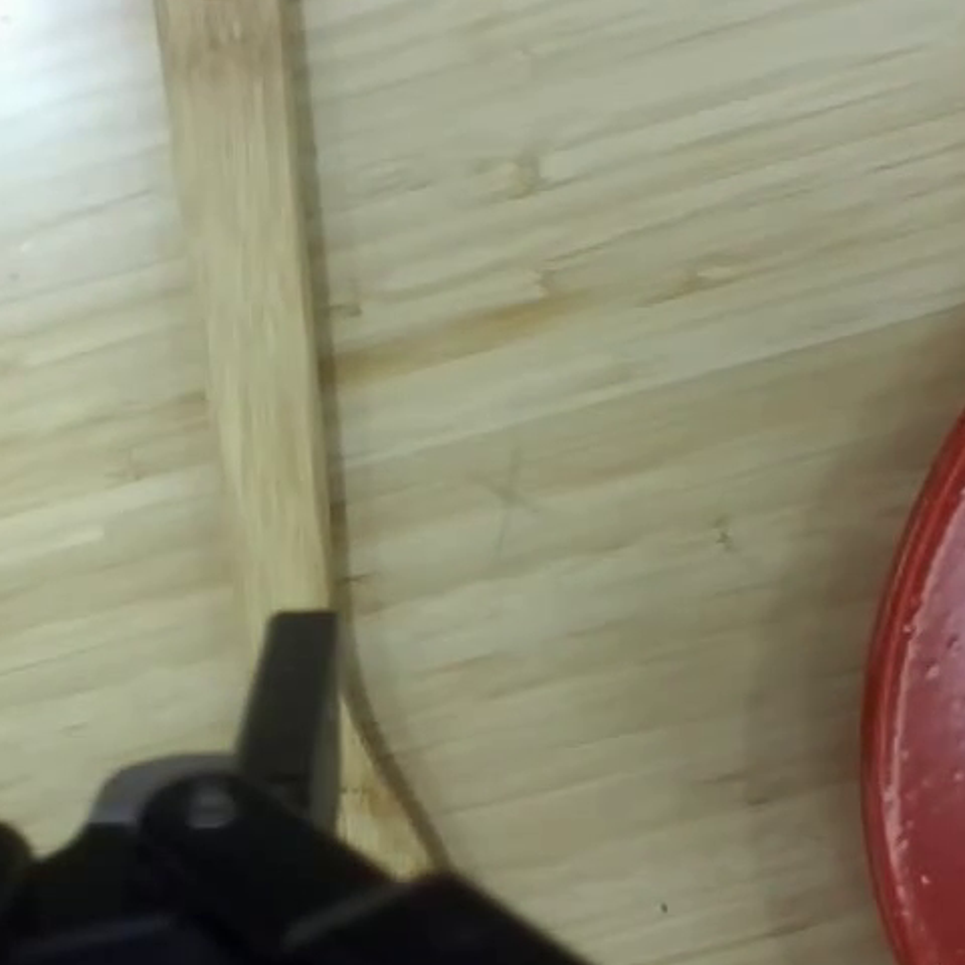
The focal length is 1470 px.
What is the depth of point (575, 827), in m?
0.32
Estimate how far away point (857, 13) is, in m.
0.28
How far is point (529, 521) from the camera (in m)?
0.30
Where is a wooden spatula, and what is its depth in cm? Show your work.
Position in the image: (264, 372)
Endpoints: (181, 214), (301, 199)
Span in pixels = sqrt((301 - 181)^2 + (214 - 199)^2) = 121 px
Physical span: about 2.3 cm
Distance from the camera = focal length * physical span / span in pixels = 1470 * 2.3 / 121 = 27.9 cm
